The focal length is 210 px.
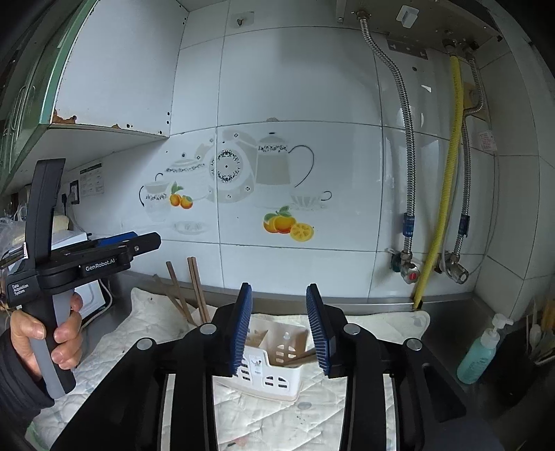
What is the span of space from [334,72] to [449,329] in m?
0.67

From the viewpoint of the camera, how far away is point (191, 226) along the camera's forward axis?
0.46m

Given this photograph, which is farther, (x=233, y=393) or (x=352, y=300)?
(x=352, y=300)

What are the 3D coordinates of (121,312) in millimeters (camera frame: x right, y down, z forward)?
(-492, 242, 516)

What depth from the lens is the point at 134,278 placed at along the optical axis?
0.52 metres

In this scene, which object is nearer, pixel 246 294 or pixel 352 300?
pixel 246 294

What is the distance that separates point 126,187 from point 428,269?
769 millimetres

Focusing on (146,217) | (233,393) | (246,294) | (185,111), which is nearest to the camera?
(246,294)

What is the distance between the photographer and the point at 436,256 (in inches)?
14.90

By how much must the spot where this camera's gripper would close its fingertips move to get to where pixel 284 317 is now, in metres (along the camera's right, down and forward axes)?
(0.015, 0.139, 0.309)

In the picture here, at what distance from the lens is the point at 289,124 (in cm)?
36.9

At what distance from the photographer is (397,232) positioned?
38.7 cm

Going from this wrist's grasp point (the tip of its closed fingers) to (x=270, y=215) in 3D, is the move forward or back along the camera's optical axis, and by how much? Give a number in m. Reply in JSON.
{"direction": "forward", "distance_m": 0.294}

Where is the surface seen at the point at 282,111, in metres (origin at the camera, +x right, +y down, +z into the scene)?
(0.011, -0.241, 0.364)

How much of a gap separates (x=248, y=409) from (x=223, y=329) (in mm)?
325

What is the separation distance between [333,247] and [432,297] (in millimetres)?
284

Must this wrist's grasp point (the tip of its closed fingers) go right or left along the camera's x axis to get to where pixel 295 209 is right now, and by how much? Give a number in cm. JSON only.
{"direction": "right", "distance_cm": 3.4}

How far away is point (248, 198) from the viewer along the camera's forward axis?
0.42m

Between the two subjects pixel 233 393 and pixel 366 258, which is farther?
pixel 366 258

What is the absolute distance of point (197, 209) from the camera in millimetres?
446

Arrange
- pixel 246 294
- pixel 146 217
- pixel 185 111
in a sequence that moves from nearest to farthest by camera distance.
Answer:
pixel 246 294 → pixel 185 111 → pixel 146 217

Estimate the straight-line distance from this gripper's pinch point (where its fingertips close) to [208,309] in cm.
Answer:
27.6

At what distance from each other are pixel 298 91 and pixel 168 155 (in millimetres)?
318

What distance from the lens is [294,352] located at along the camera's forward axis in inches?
11.70

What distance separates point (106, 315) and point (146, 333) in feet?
0.68

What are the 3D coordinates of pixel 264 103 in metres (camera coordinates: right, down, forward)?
(-0.024, -0.262, 0.364)

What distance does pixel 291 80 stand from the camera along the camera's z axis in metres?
0.34
